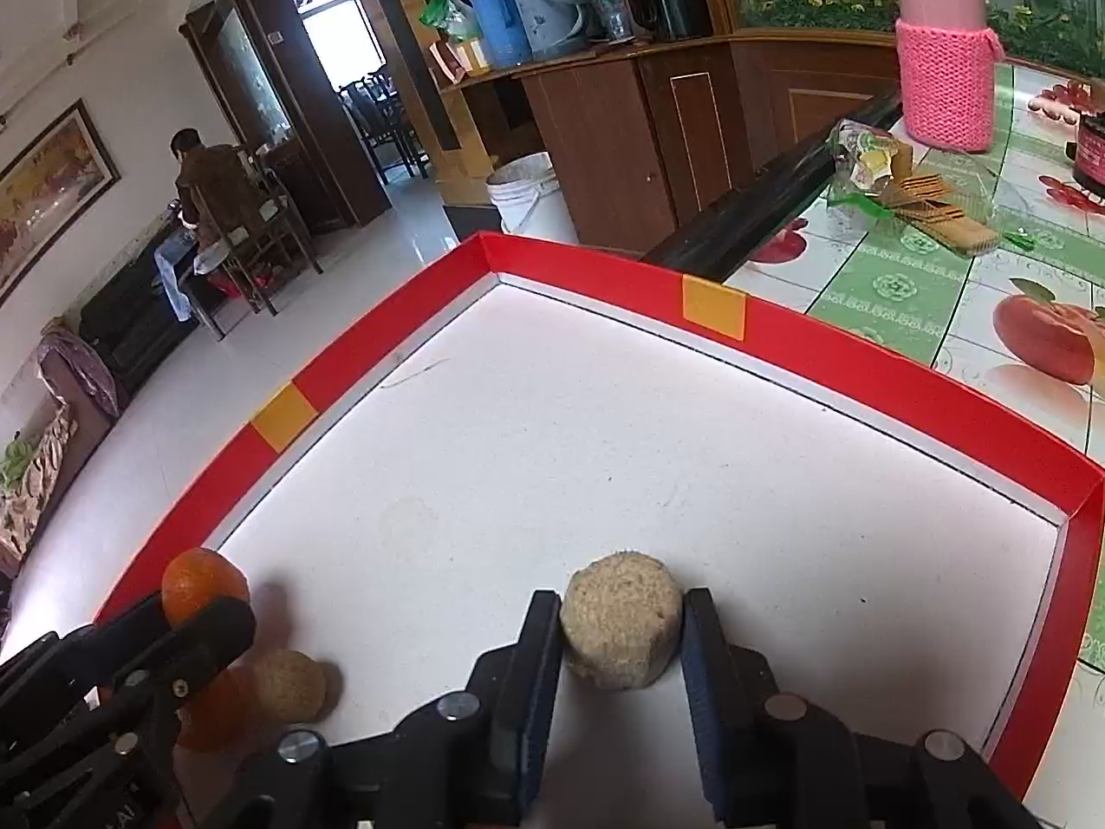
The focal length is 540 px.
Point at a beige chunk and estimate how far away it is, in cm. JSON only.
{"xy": [620, 616], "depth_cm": 10.9}
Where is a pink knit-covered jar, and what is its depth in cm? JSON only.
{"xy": [943, 119], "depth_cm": 26.7}
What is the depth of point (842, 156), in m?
0.239
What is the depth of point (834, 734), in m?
0.068
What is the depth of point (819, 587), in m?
0.125
